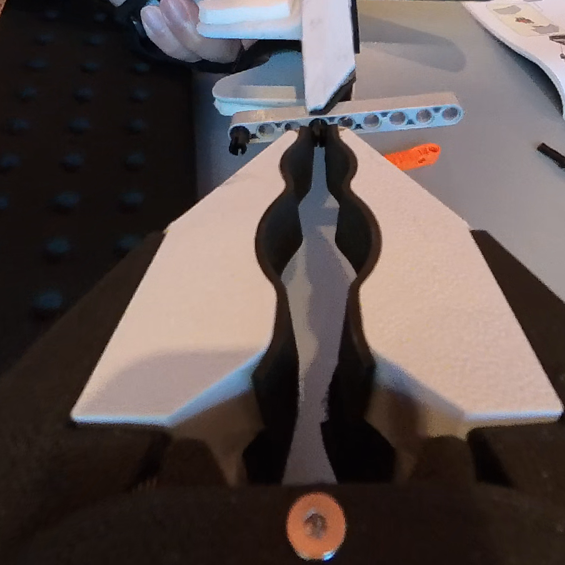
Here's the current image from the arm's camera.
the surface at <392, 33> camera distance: 310 millimeters
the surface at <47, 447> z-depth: 69 millimeters
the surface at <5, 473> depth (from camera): 68 millimeters
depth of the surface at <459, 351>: 74 millimeters
